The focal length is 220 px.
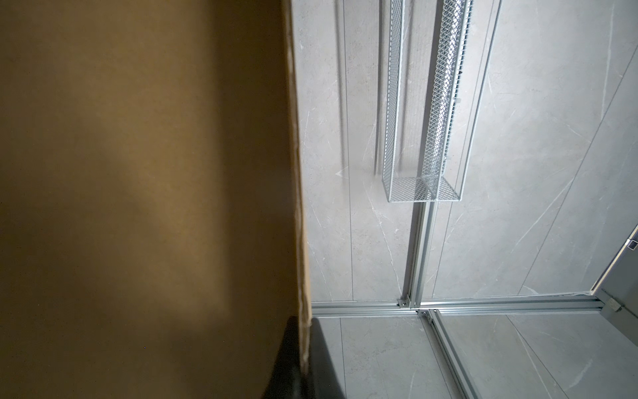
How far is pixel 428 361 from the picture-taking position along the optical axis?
606 mm

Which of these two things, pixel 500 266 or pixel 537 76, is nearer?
pixel 537 76

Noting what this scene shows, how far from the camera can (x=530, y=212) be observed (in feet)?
1.838

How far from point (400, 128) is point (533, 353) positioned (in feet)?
2.197

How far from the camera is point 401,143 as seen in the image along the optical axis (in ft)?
1.637

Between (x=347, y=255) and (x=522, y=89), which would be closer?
(x=522, y=89)

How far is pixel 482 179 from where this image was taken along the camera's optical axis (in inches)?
20.74

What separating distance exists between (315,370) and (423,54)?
0.521m

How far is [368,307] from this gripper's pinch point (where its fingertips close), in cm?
72.3

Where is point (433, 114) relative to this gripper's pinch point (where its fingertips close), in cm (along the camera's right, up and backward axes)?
(26.4, 21.4, -36.1)

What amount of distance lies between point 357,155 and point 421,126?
145 mm

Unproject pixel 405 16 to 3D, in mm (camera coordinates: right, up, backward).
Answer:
(181, 309, -401)

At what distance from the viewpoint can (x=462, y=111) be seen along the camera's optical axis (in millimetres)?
457

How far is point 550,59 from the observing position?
1.361 feet

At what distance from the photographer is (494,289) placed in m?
0.686

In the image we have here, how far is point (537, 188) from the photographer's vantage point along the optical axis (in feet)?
1.738

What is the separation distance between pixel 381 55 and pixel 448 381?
0.736 metres

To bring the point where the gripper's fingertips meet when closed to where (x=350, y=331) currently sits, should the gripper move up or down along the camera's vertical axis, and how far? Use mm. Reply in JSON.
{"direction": "down", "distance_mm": 331}

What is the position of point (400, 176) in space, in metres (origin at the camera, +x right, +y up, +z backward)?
(0.227, 0.053, -0.531)

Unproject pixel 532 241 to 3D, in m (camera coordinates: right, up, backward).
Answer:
(0.612, -0.103, -0.600)

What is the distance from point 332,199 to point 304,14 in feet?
1.192

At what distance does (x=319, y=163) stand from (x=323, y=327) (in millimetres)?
496

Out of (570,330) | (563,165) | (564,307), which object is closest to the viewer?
(563,165)

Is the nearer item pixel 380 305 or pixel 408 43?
pixel 408 43

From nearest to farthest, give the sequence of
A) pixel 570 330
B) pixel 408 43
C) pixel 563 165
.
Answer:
pixel 408 43 < pixel 563 165 < pixel 570 330

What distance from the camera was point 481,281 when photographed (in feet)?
2.215
